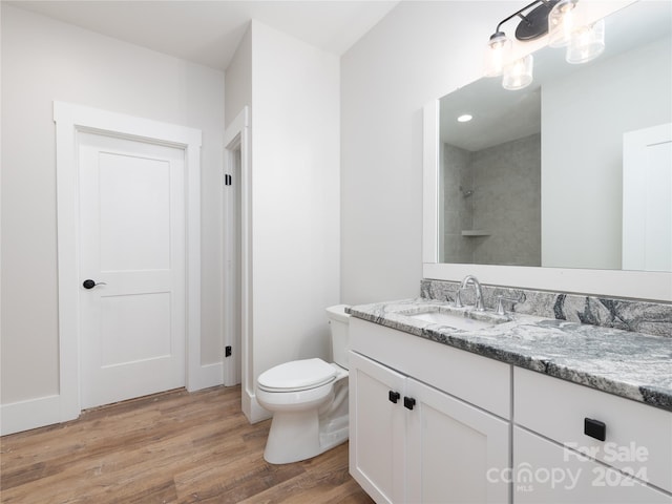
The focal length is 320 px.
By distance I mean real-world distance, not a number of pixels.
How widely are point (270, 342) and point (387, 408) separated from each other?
1.14m

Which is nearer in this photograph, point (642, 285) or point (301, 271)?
point (642, 285)

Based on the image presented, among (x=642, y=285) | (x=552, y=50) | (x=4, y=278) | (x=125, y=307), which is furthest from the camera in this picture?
(x=125, y=307)

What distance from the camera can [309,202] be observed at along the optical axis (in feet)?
7.62

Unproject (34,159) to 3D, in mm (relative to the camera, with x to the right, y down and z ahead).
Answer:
(-1920, -591, 2012)

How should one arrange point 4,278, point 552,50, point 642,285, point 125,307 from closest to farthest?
point 642,285
point 552,50
point 4,278
point 125,307

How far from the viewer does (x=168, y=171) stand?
99.6 inches

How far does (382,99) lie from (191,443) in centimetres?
240

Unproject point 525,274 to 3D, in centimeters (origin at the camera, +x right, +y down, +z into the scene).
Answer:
(79, 9, 132)

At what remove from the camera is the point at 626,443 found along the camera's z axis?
62cm

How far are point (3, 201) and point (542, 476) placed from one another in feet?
9.53

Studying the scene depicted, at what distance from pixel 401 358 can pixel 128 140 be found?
8.21ft

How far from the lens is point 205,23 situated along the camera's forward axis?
2.11 metres

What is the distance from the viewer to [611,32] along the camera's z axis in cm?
109

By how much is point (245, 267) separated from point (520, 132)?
174 cm

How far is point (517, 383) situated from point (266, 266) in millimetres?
1634

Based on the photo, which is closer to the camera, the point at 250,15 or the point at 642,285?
the point at 642,285

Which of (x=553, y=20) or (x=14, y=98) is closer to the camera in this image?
(x=553, y=20)

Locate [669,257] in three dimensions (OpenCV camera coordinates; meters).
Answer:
(1.01, 0.02, 0.96)

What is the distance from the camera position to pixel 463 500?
36.9 inches

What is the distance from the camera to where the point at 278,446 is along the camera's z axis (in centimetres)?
167

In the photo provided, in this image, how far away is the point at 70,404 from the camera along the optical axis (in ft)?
6.91

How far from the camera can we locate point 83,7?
197 cm
